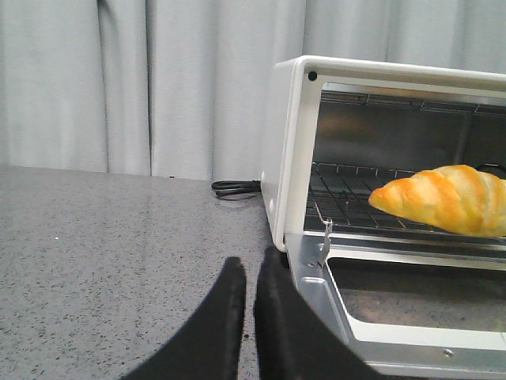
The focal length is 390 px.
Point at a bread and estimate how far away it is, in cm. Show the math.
Location: (455, 198)
Endpoints: (434, 225), (452, 166)
Size in pixels = sqrt((452 - 434)**2 + (225 - 166)**2) = 62 px
Actual size ~ 5.3 cm
Distance = focal length * actual size / size in pixels = 390 * 5.3 / 62 = 33.3 cm
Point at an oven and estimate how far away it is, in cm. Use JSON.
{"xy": [408, 292], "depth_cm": 36.6}
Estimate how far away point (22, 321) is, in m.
0.284
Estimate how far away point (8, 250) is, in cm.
38.2
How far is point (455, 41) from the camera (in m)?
0.654
